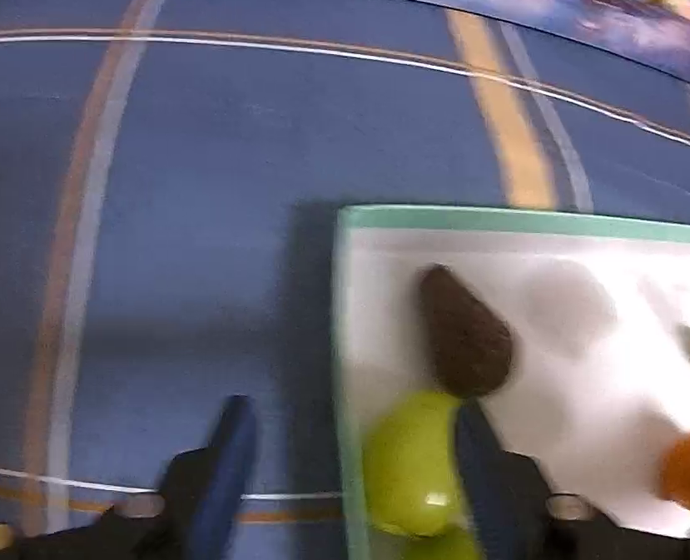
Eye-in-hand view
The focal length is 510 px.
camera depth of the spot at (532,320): 214mm
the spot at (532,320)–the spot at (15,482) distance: 219mm
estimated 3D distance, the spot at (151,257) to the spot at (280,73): 120mm
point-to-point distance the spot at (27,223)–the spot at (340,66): 175mm
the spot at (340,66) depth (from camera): 258mm
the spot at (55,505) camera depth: 146mm
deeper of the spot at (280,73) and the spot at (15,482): The spot at (280,73)
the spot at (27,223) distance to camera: 185mm
